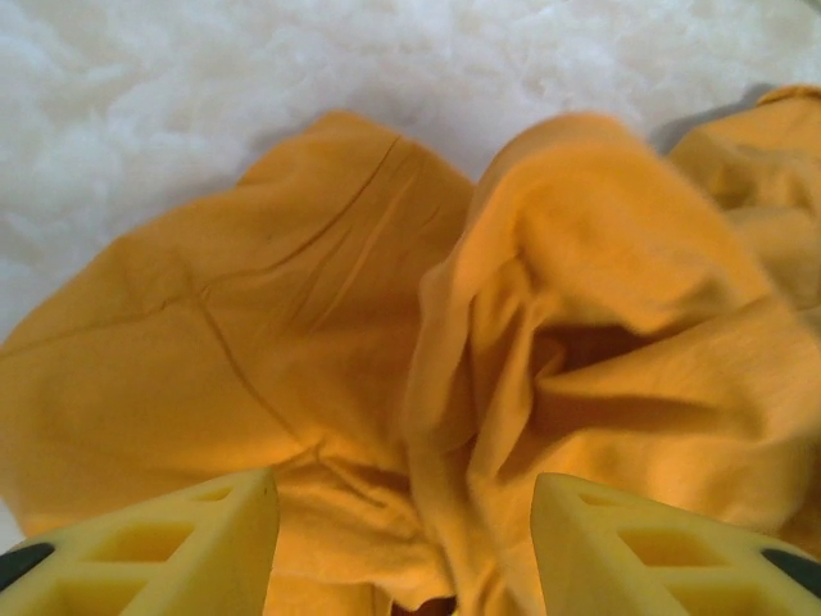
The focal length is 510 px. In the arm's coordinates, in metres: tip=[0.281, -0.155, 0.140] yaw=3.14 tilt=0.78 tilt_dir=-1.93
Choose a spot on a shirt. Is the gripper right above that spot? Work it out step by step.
Shirt: at (321, 321)
Where the gripper would land: (317, 472)
Error right in the picture ≈ -0.003 m
Error up in the picture ≈ 0.054 m
Picture right, in the arm's axes = (cos(yaw), sin(yaw)) = (cos(3.14), sin(3.14)) = (-1.000, 0.002)
Picture up, in the arm's axes = (-sin(yaw), cos(yaw)) = (-0.002, -1.000)
Move = error right × picture right + error up × picture up = -0.003 × (-1.000, 0.002) + 0.054 × (-0.002, -1.000) = (0.003, -0.054) m
New position = tip + move = (0.281, -0.155) + (0.003, -0.054) = (0.284, -0.209) m
Distance to move = √(0.003² + (-0.054)²) = 0.054 m
Lined up (within 0.02 m)? 0.054 ≥ 0.02, so no
